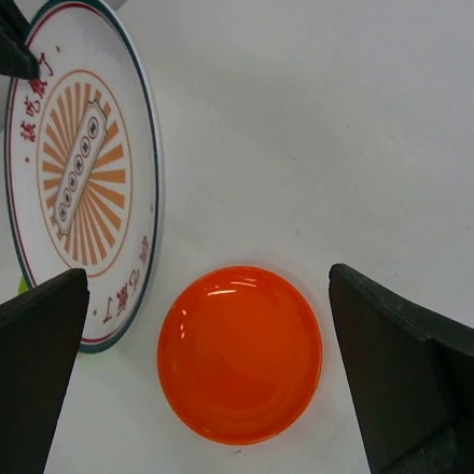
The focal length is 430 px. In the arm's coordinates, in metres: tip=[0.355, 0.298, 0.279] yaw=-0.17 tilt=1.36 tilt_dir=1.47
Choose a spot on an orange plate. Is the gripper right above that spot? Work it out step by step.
Orange plate: at (240, 340)
Spot straight below the gripper: (307, 368)
Offset right in the picture: about -0.058 m
Offset up in the picture: about 0.027 m
Picture right, in the arm's axes = (cos(yaw), sin(yaw)) = (cos(-0.17), sin(-0.17)) = (0.986, -0.169)
Picture up, in the arm's axes = (-sin(yaw), cos(yaw)) = (0.169, 0.986)
Move = offset right * picture right + offset up * picture up = -0.058 * (0.986, -0.169) + 0.027 * (0.169, 0.986) = (-0.053, 0.036) m
New position = tip + move = (0.355, 0.298) + (-0.053, 0.036) = (0.302, 0.334) m
Distance to move = sqrt((-0.053)^2 + 0.036^2) = 0.064 m
Lined up (within 0.02 m)? 0.064 >= 0.02, so no
